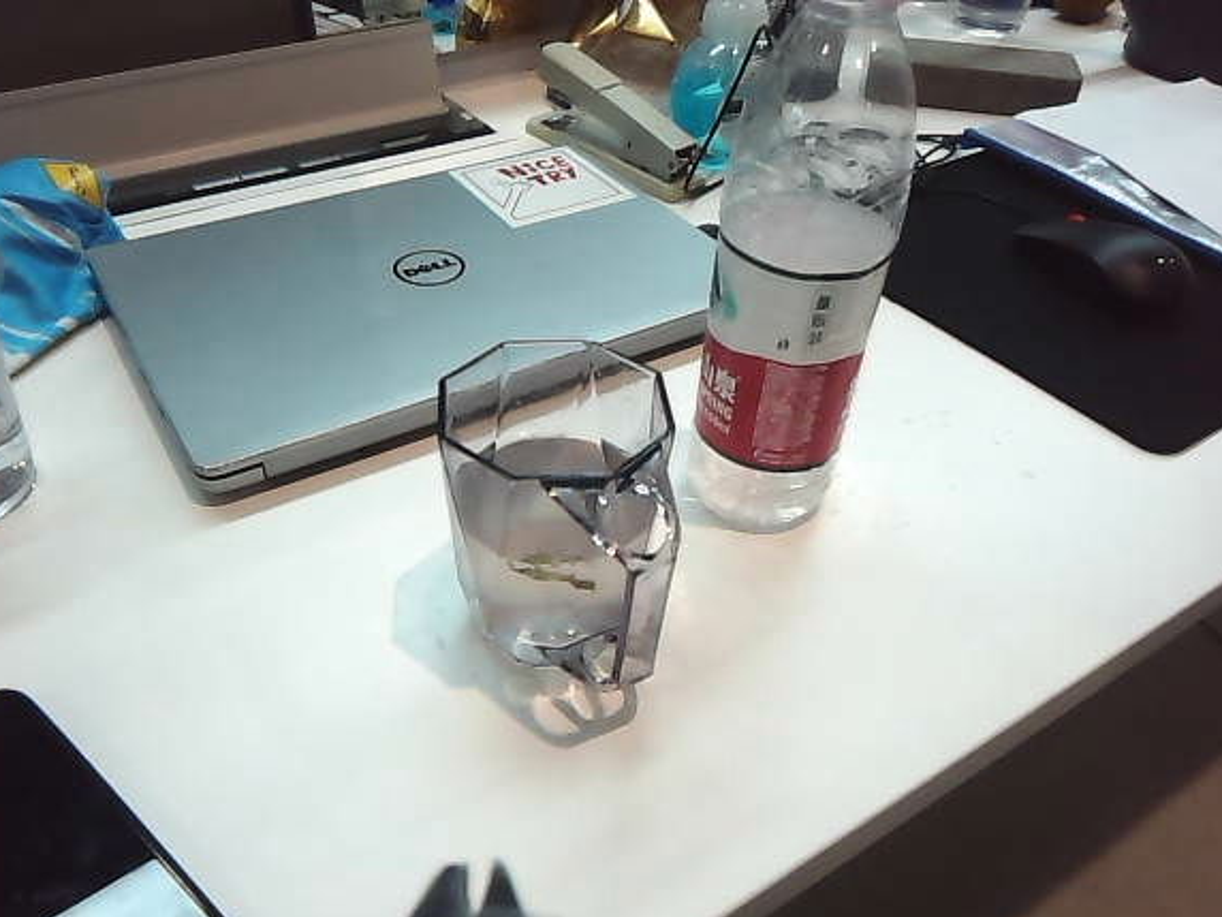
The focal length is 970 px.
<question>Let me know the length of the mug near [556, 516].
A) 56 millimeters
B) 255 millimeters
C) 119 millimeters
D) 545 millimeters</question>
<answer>C</answer>
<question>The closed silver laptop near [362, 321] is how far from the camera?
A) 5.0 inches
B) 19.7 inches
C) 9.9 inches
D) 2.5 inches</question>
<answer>B</answer>
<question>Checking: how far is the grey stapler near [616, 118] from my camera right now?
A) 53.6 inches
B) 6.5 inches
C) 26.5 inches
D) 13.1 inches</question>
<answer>C</answer>
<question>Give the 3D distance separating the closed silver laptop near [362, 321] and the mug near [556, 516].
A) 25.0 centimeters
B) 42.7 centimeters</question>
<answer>A</answer>
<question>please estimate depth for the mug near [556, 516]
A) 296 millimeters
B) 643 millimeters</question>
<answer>A</answer>
